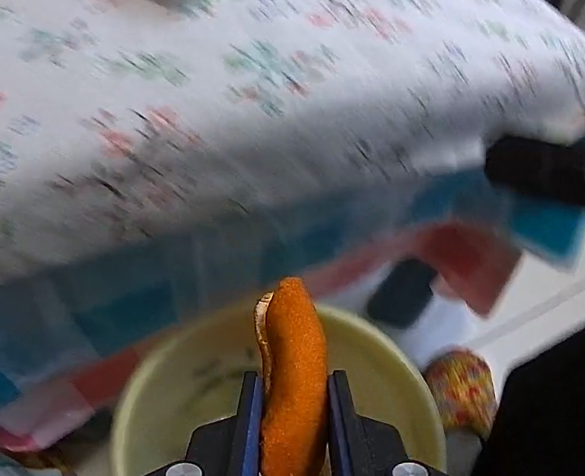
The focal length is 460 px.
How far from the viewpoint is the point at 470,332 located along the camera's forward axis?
59.5 cm

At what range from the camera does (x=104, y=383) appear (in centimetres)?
30.5

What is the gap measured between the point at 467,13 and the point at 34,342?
12.15 inches

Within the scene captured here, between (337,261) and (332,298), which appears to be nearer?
(337,261)

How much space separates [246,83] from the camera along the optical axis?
17.2 cm

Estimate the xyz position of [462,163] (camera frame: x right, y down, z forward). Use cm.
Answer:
(9.3, -4.1, 23.7)

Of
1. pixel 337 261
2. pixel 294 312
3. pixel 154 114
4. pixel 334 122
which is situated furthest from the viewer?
pixel 337 261

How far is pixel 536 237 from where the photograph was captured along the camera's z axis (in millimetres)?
331

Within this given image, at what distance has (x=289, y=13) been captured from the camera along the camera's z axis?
0.694ft

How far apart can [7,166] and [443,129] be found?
18.9cm

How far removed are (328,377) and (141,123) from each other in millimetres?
106

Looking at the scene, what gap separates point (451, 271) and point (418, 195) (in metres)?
0.17

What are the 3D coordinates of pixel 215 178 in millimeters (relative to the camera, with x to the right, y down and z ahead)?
(-29, -23, 171)

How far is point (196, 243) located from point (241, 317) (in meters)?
0.11

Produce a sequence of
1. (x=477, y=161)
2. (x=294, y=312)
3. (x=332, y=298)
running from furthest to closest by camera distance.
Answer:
(x=332, y=298), (x=477, y=161), (x=294, y=312)

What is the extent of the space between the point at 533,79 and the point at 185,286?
226mm

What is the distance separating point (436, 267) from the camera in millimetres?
442

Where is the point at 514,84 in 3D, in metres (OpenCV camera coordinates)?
(0.118, -0.083, 0.214)

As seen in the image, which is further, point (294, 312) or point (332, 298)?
point (332, 298)

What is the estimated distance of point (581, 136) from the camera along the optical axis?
260 mm

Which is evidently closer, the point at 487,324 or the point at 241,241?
the point at 241,241

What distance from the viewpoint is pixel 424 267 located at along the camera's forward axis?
1.546ft

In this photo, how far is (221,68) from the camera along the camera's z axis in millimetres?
176
